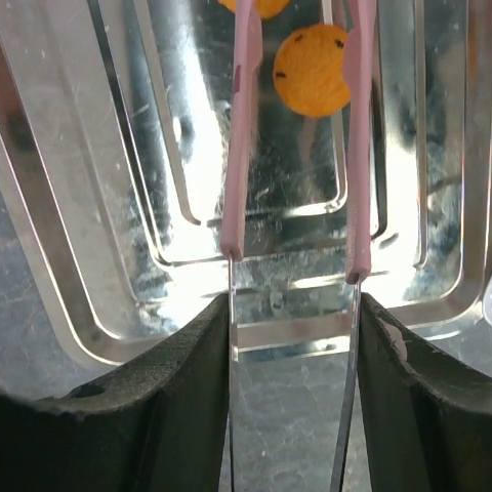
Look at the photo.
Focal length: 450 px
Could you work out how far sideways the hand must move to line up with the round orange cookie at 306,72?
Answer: Right: 0.6 centimetres.
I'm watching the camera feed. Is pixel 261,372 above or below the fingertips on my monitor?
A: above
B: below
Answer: B
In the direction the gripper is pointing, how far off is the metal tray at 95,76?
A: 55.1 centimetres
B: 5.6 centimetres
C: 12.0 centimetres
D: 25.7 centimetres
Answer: C
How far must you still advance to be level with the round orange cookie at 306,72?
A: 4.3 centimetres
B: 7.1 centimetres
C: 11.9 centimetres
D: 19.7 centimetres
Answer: C
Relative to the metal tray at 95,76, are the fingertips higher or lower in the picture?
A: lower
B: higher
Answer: A
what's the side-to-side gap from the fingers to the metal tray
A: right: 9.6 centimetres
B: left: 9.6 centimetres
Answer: B
